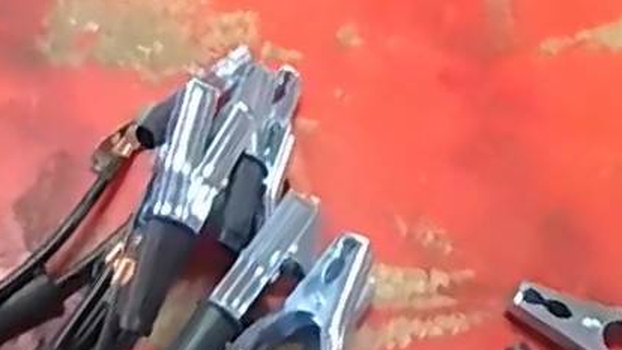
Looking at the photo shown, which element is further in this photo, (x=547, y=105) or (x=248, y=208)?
(x=547, y=105)

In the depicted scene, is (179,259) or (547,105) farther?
(547,105)

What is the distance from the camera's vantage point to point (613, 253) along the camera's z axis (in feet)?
2.10

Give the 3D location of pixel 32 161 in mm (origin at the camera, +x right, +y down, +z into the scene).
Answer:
(-187, -9, 587)

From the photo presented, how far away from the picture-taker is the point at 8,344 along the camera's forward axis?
1.701 feet

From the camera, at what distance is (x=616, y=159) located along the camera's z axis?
2.254 ft

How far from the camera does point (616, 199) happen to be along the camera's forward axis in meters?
0.67

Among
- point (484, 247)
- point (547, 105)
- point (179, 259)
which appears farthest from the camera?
point (547, 105)

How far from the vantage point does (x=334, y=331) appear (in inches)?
19.31

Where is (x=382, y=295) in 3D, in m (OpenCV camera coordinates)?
(0.044, 0.076, 0.586)

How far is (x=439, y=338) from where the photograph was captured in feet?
1.90

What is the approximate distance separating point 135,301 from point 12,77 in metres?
0.25

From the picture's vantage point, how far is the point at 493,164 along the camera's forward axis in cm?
66.1

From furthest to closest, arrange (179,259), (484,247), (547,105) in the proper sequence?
(547,105) → (484,247) → (179,259)

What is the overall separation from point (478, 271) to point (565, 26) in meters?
0.23

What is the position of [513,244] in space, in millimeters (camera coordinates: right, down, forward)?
(132, 46, 630)

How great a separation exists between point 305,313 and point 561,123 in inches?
11.17

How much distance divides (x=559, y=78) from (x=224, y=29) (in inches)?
9.99

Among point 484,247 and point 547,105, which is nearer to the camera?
point 484,247

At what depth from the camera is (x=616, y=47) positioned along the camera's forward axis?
2.417 feet

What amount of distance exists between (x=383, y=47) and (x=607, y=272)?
0.22m

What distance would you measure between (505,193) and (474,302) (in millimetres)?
90

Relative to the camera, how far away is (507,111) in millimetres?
686
